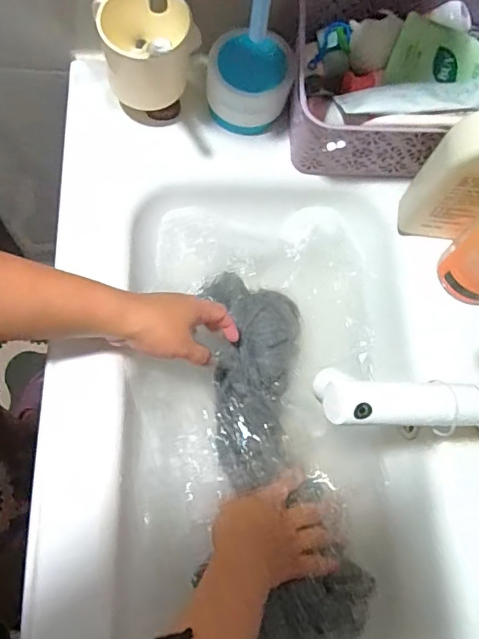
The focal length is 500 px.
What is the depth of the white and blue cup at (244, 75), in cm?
53.1
